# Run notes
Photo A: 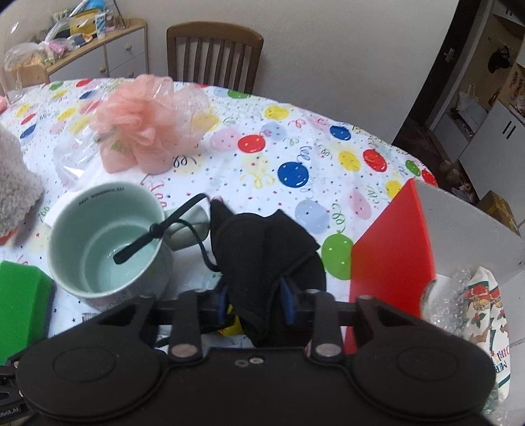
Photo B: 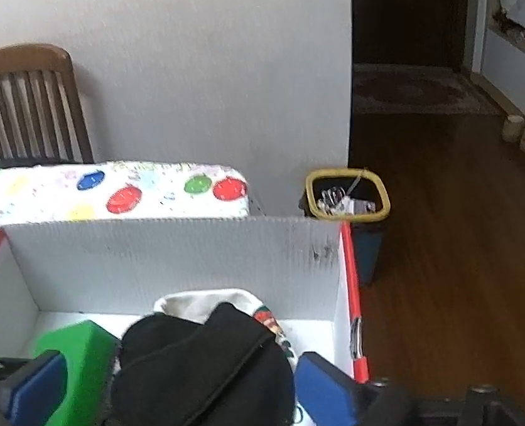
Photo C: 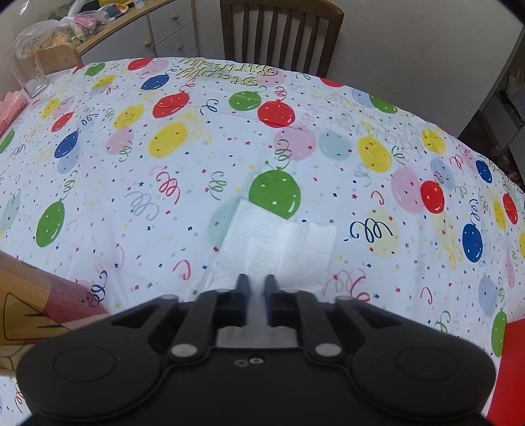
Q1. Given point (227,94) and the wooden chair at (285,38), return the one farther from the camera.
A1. the wooden chair at (285,38)

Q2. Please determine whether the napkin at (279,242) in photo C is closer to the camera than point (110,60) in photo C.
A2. yes

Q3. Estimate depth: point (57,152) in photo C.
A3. 22 centimeters

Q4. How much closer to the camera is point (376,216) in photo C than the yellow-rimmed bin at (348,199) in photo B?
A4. 111 centimeters

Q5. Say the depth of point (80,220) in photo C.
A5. 18 centimeters

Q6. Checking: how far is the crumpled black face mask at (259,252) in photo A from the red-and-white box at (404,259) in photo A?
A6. 9 centimeters

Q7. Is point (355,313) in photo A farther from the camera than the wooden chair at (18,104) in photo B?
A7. no

